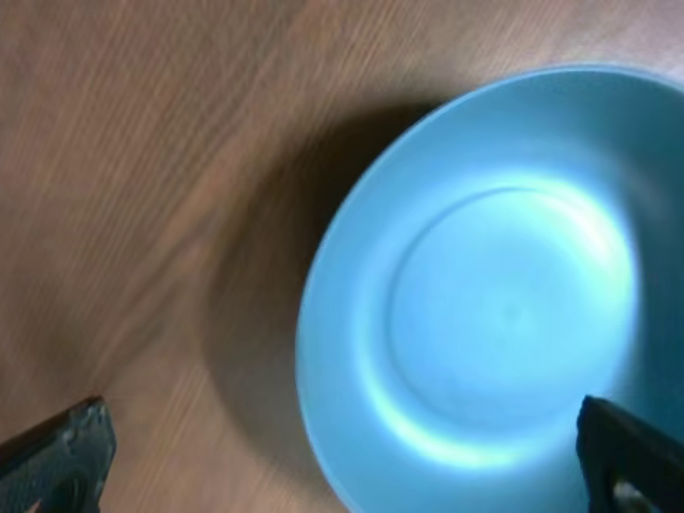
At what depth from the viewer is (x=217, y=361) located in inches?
8.18

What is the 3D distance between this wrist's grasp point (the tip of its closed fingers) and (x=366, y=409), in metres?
0.117

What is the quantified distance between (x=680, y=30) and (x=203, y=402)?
27.3 centimetres

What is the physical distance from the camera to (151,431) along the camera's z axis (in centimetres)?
21.0

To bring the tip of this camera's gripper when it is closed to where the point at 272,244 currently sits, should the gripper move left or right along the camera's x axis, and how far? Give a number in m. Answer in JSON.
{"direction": "left", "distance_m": 0.028}

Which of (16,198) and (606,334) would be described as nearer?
(16,198)

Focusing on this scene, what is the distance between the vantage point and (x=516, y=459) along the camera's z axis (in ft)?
0.743

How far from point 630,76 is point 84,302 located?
0.234 metres

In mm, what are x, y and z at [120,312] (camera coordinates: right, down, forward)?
(-96, 24, 199)

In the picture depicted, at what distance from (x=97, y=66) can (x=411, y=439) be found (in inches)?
8.22

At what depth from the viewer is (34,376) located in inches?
7.83

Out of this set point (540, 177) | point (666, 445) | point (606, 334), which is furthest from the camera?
point (606, 334)

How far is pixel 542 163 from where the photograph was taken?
20.5 centimetres

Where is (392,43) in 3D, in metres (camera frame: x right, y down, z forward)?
(0.021, -0.089, 0.193)

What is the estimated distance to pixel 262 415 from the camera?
0.215 m

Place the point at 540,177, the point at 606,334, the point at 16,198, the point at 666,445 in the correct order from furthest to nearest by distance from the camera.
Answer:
the point at 606,334, the point at 540,177, the point at 16,198, the point at 666,445

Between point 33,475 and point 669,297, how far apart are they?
25.0 centimetres

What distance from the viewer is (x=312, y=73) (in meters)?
0.191

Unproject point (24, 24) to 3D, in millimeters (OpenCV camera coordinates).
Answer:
(-122, -89, 175)

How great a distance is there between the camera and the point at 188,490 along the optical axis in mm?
217

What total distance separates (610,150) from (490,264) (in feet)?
0.228

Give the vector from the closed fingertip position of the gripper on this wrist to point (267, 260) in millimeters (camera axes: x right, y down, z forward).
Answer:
(-31, -33, 108)

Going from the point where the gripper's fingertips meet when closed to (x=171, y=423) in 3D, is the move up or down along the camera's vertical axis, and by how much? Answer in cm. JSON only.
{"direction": "down", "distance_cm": 4.2}

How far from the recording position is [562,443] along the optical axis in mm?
231

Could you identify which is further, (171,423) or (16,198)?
(171,423)

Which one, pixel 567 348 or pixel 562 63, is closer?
pixel 562 63

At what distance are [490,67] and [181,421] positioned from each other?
209 millimetres
